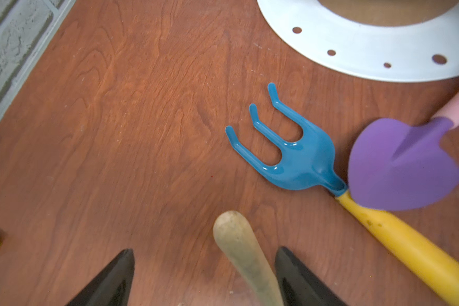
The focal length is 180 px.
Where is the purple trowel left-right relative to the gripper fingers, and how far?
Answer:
From here, 0.168 m to the right.
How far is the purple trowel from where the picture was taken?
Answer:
It's about 0.149 m away.
